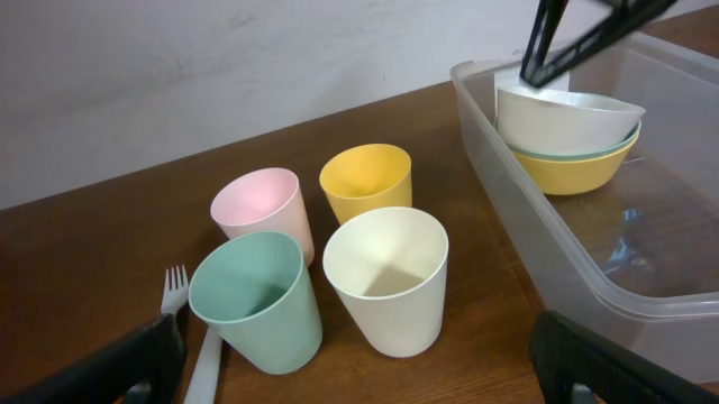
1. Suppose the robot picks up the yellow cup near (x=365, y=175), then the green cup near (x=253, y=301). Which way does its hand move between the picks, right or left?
Left
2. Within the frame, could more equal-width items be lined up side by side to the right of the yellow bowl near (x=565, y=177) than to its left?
No
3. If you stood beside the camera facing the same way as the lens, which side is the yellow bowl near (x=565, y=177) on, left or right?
Right
